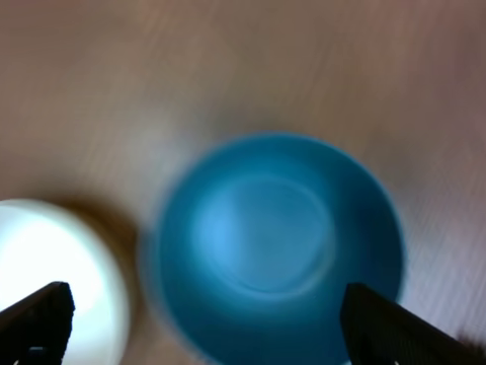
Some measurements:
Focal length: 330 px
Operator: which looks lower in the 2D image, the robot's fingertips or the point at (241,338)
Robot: the point at (241,338)
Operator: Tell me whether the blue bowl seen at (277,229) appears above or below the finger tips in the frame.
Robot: above
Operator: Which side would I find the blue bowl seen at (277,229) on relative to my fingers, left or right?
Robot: right
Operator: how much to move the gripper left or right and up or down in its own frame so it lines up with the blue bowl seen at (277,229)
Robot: right: 0.064 m, then down: 0.082 m
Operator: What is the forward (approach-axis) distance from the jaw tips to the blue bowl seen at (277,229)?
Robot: 0.165 m
